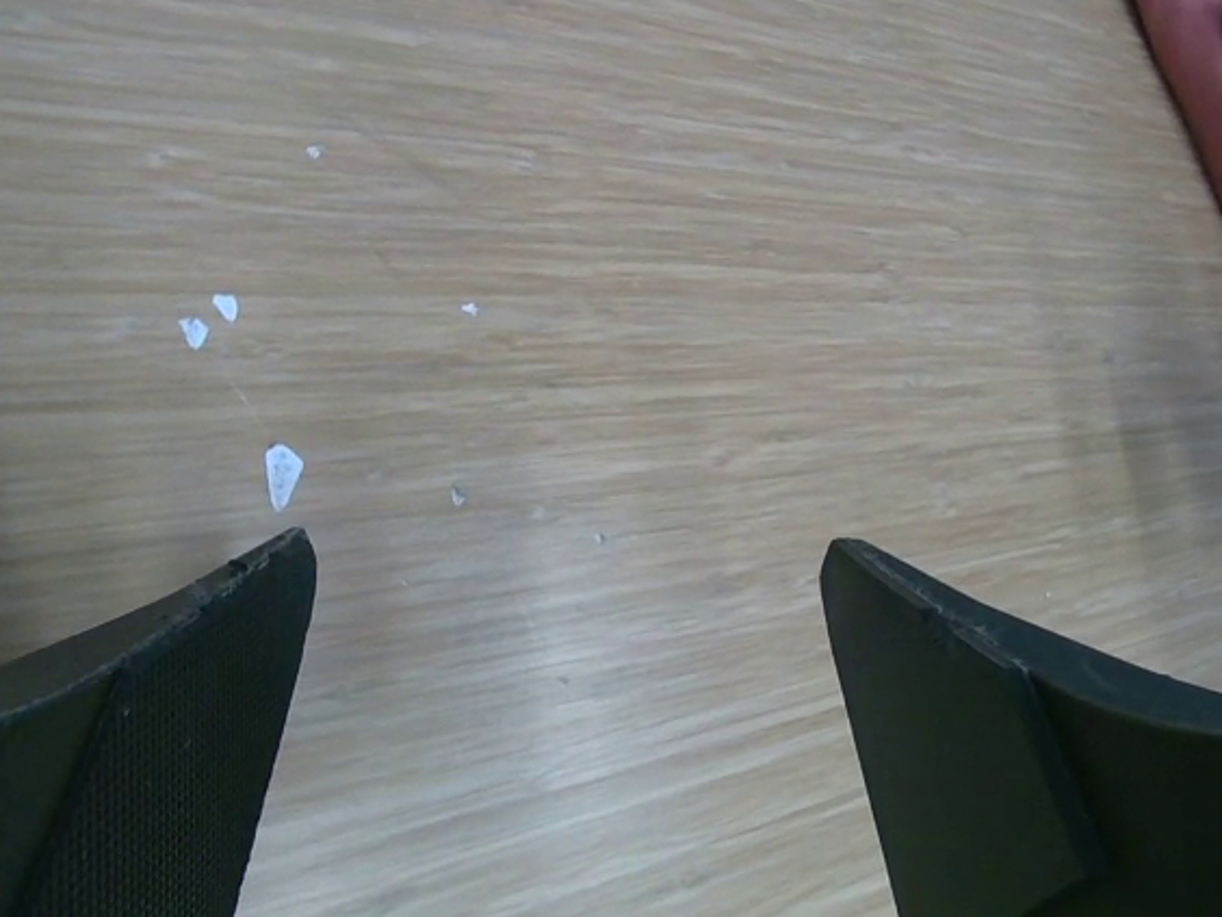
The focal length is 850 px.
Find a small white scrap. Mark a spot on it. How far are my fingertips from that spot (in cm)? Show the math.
Where the fingertips would meet: at (576, 558), depth: about 14.9 cm
Small white scrap: at (282, 465), depth: about 21.6 cm
Forward = object depth - fingertip depth = 21.6 - 14.9 = 6.7 cm
Right of the fingertips: about -7.6 cm
Down from the fingertips: about -1.5 cm
Straight-line distance = sqrt(forward^2 + right^2 + down^2) = sqrt(6.7^2 + (-7.6)^2 + (-1.5)^2) = 10.2 cm
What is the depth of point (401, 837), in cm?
21.4
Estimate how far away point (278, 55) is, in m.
0.233
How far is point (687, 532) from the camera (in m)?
0.269
